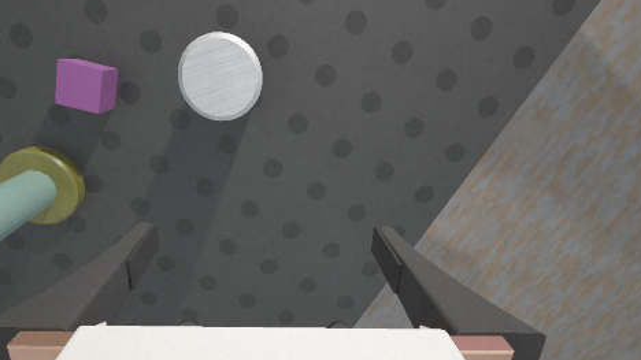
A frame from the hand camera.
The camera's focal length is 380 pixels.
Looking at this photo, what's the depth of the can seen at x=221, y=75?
0.292 m
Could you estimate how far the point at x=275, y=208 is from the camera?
0.461 m
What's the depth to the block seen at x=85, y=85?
0.350 m
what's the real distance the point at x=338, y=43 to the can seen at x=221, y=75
0.167 m
